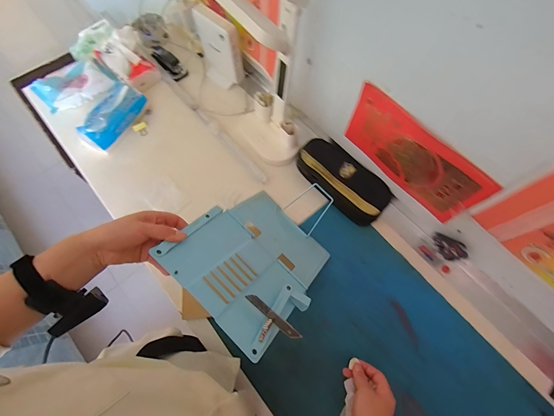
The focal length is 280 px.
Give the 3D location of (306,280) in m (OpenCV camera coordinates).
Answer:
(0.054, 0.132, 0.520)

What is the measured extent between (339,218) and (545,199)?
0.34 meters

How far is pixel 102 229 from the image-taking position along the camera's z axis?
37.6 centimetres

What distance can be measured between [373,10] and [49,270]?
2.246 feet

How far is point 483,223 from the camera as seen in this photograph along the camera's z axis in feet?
1.57

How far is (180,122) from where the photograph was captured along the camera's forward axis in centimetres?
69.3

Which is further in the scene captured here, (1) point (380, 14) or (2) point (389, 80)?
(2) point (389, 80)

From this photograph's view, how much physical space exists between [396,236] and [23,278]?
0.64 metres

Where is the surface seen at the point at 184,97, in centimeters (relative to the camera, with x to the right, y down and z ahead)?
(-23.6, -28.1, 72.1)

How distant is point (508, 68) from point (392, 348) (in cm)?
58.1

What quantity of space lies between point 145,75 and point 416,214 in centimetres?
73.8

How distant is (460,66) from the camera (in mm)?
580

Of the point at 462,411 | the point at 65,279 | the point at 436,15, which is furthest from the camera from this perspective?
the point at 436,15

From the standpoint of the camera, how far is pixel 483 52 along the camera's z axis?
555mm

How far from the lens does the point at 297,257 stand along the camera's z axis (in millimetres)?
549

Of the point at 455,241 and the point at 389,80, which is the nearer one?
the point at 455,241

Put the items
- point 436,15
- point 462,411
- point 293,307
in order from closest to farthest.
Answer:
point 293,307, point 462,411, point 436,15

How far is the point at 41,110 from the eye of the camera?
2.263 feet

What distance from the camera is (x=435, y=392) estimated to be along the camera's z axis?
50.9 cm

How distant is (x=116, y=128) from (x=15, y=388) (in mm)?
592

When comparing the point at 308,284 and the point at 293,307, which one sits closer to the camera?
the point at 293,307

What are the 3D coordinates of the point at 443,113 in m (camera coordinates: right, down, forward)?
(0.364, -0.207, 0.623)

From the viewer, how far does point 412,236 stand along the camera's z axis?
637 millimetres
